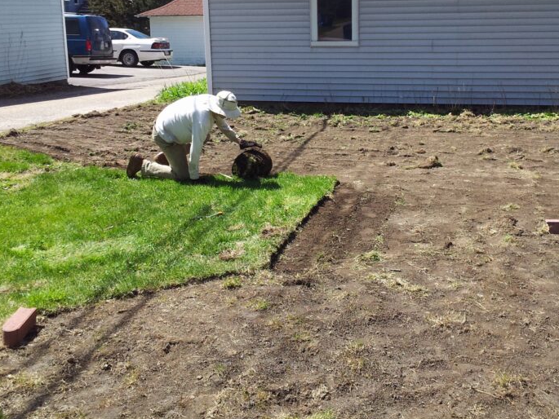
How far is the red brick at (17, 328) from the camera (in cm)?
417.6
